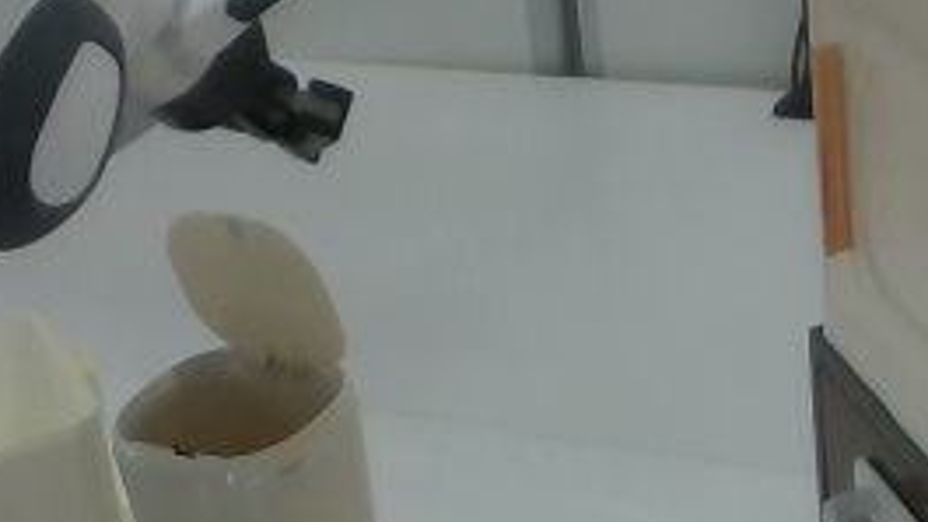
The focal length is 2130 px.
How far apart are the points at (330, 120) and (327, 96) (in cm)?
1.3
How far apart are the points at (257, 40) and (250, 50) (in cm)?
0.9
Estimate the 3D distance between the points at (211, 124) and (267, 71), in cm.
3.8
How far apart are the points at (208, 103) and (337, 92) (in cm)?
7.7
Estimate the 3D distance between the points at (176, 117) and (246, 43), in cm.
5.0
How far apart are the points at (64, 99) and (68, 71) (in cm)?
1.2
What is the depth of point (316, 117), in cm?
108.9
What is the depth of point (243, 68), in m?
1.03
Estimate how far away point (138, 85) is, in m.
0.98
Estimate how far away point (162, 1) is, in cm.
94.9
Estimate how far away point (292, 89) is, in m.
1.07
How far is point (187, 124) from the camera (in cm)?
104.8
